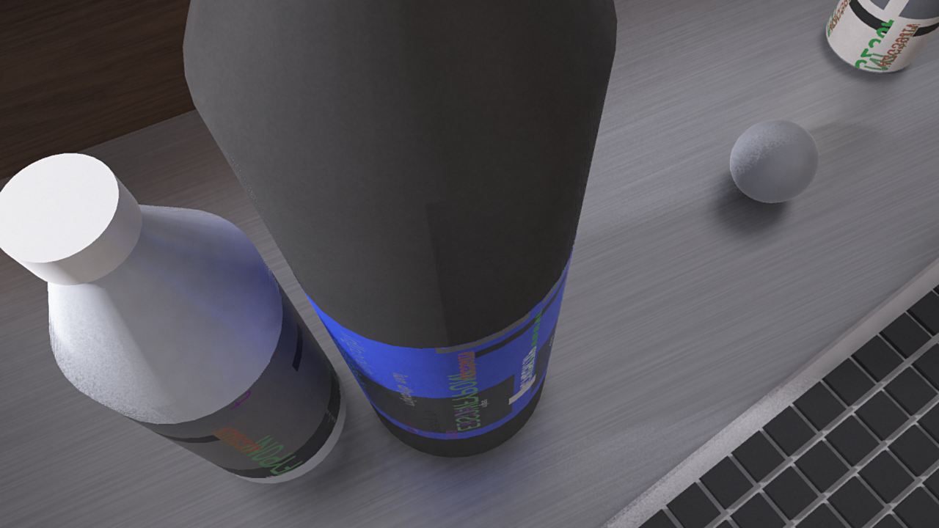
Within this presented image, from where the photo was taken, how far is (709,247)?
1.255ft

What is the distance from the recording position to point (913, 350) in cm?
33.7

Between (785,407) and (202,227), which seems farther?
(785,407)

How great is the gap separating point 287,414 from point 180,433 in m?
0.042

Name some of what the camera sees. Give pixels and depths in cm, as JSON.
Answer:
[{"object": "bottle", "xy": [173, 321], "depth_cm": 20.2}]

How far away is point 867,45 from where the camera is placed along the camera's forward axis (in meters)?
0.409

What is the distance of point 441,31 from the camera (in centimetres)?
11.3

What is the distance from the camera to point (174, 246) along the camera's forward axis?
20.1cm

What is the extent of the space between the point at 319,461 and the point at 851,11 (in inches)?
14.59

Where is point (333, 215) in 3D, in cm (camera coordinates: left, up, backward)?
(2.5, 0.9, -13.6)

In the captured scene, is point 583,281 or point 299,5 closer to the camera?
point 299,5

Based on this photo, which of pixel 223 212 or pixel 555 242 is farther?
pixel 223 212

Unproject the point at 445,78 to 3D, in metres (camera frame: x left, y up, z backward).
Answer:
(0.004, 0.030, -0.117)

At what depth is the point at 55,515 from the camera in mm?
334

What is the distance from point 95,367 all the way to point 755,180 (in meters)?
0.305

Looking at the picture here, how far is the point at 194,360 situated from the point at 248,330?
0.018 meters

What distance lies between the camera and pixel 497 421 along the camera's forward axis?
295 millimetres

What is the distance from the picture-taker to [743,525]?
30.7 centimetres
